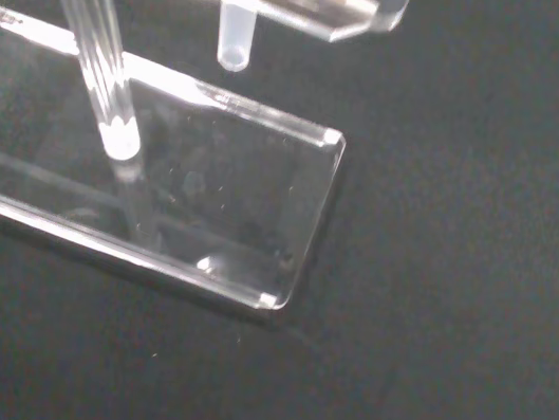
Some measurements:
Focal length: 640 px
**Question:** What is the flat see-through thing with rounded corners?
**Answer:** A clear plastic or glass plate

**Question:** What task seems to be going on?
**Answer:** It isn't clear, but a clear piece with a rod on it is being viewed up close, perhaps to be handled or assembled.

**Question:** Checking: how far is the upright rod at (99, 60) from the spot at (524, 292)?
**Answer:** 218mm

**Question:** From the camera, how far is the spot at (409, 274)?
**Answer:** 307mm

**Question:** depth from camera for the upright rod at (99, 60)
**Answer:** 242mm

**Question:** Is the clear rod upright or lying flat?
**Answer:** The clear rod appears to be standing upright on the clear plate.

